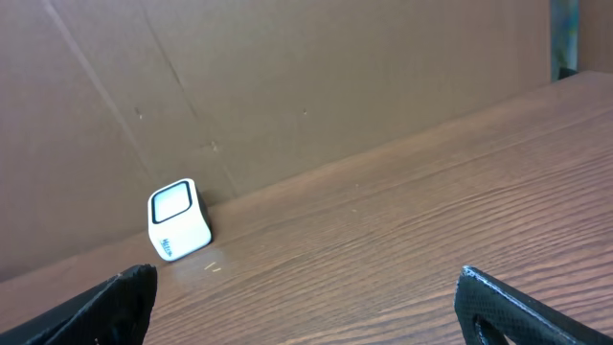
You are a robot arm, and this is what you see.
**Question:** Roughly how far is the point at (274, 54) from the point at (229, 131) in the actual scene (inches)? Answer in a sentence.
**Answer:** The distance from the point at (274, 54) to the point at (229, 131) is 6.8 inches.

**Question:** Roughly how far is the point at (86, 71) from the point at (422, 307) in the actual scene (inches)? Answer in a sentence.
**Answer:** The distance from the point at (86, 71) to the point at (422, 307) is 25.8 inches.

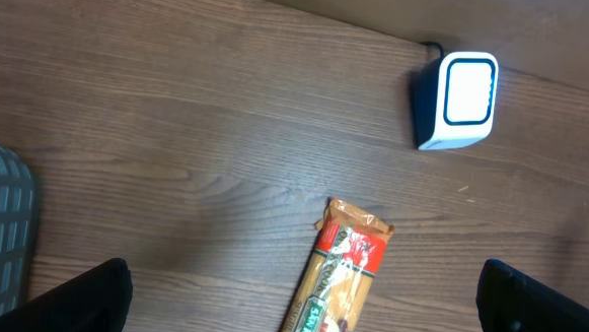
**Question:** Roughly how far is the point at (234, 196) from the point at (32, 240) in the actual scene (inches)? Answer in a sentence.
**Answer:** The distance from the point at (234, 196) to the point at (32, 240) is 9.0 inches.

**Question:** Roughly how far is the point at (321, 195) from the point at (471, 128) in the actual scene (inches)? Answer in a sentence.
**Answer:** The distance from the point at (321, 195) to the point at (471, 128) is 8.6 inches.

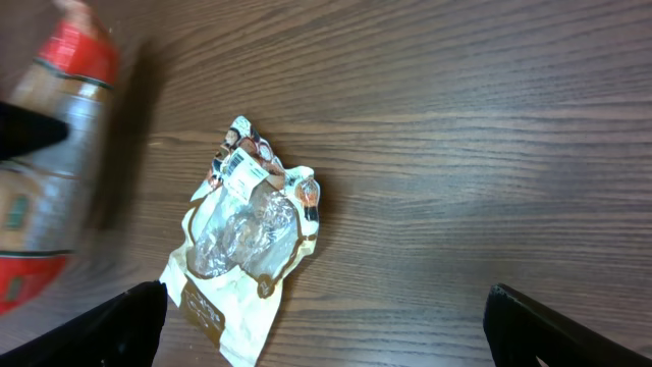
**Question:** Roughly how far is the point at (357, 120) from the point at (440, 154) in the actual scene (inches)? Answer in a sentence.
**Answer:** The distance from the point at (357, 120) to the point at (440, 154) is 3.1 inches.

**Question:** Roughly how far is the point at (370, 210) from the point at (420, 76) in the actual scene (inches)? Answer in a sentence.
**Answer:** The distance from the point at (370, 210) to the point at (420, 76) is 4.8 inches.

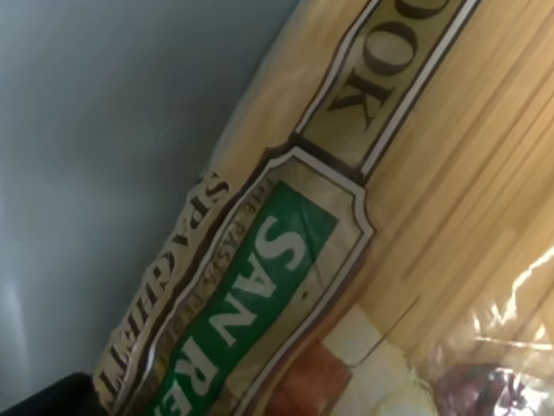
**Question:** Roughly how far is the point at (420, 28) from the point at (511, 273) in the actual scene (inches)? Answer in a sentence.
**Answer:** The distance from the point at (420, 28) to the point at (511, 273) is 1.5 inches.

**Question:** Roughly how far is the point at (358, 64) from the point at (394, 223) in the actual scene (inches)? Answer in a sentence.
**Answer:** The distance from the point at (358, 64) to the point at (394, 223) is 1.0 inches.

